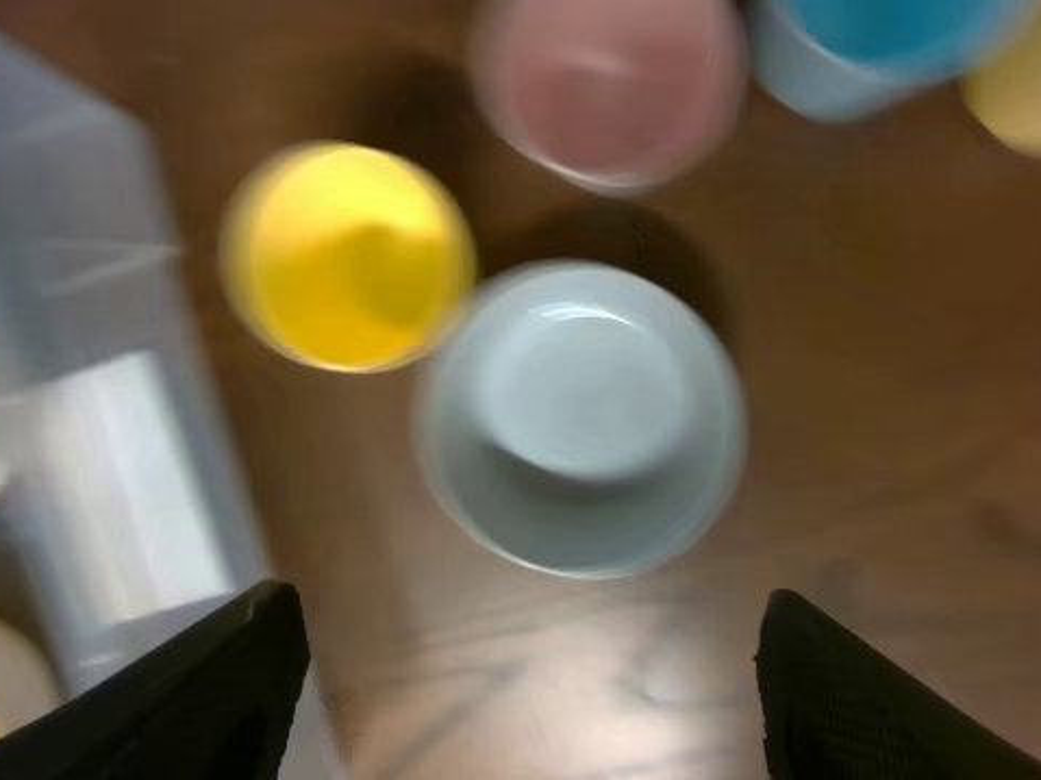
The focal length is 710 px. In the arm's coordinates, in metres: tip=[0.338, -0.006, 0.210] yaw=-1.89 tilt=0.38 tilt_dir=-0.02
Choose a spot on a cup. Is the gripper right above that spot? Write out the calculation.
Cup: pixel (816, 59)
Going straight down, the gripper lands at: (583, 433)
Error right in the image: about 0.074 m
Error up in the image: about 0.129 m
Image right, in the arm's axes = (cos(yaw), sin(yaw)) = (cos(-1.89), sin(-1.89)) = (-0.314, -0.949)
Image up, in the arm's axes = (-sin(yaw), cos(yaw)) = (0.949, -0.314)
Move = error right * image right + error up * image up = 0.074 * (-0.314, -0.949) + 0.129 * (0.949, -0.314) = (0.099, -0.111) m
Target = tip + move = (0.338, -0.006) + (0.099, -0.111) = (0.437, -0.117) m
Distance to move = sqrt(0.099^2 + (-0.111)^2) = 0.149 m
Lined up (within 0.02 m)? 0.149 >= 0.02, so no
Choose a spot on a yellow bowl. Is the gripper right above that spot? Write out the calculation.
Yellow bowl: pixel (346, 248)
Going straight down, the gripper lands at: (583, 433)
Error right in the image: about -0.086 m
Error up in the image: about 0.074 m
Image right, in the arm's axes = (cos(yaw), sin(yaw)) = (cos(-1.89), sin(-1.89)) = (-0.314, -0.949)
Image up, in the arm's axes = (-sin(yaw), cos(yaw)) = (0.949, -0.314)
Move = error right * image right + error up * image up = -0.086 * (-0.314, -0.949) + 0.074 * (0.949, -0.314) = (0.097, 0.058) m
Target = tip + move = (0.338, -0.006) + (0.097, 0.058) = (0.435, 0.052) m
Distance to move = sqrt(0.097^2 + 0.058^2) = 0.113 m
Lined up (within 0.02 m)? 0.113 >= 0.02, so no
